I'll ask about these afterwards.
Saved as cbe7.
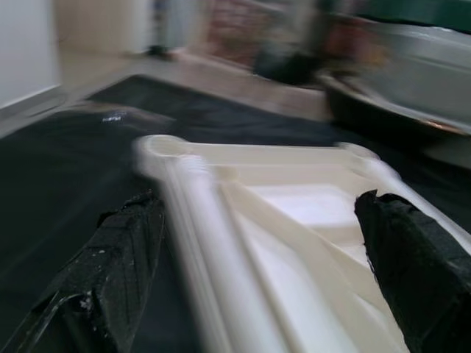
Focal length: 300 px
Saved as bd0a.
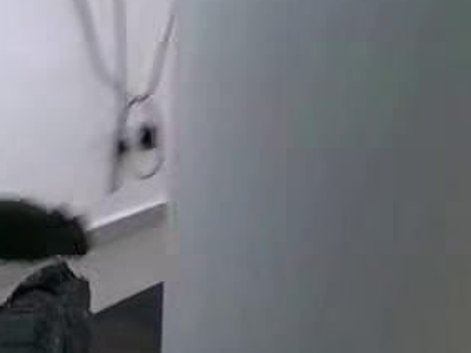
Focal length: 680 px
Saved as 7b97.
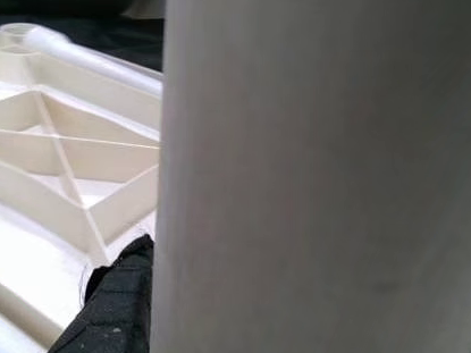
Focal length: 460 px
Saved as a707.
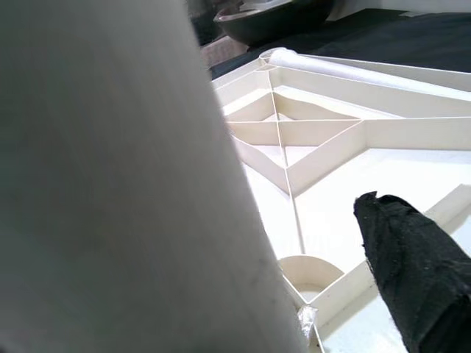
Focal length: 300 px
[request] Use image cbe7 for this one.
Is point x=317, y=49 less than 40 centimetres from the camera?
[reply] no
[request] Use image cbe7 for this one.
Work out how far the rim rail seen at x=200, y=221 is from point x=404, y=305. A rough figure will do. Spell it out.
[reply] nineteen centimetres
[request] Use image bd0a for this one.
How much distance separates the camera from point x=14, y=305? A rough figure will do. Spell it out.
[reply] nine centimetres
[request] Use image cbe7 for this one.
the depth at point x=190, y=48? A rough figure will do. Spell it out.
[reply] ninety centimetres
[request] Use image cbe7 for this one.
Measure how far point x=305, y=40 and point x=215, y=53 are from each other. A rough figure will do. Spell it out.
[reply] twenty-six centimetres
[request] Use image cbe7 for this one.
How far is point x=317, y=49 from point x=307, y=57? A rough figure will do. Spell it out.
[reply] four centimetres
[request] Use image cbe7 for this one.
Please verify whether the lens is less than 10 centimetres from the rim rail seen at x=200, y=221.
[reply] no
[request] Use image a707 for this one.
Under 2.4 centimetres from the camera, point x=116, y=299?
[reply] no
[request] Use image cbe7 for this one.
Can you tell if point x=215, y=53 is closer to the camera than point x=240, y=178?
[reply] no
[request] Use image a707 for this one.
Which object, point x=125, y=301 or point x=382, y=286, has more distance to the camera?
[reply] point x=382, y=286
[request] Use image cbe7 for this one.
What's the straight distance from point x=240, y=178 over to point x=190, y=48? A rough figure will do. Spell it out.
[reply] seventy centimetres
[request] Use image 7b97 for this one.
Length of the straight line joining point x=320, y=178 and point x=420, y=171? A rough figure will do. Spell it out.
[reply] one centimetre
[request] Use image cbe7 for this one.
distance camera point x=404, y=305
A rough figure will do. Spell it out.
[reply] eight centimetres
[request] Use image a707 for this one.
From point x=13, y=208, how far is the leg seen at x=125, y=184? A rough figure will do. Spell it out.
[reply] two centimetres
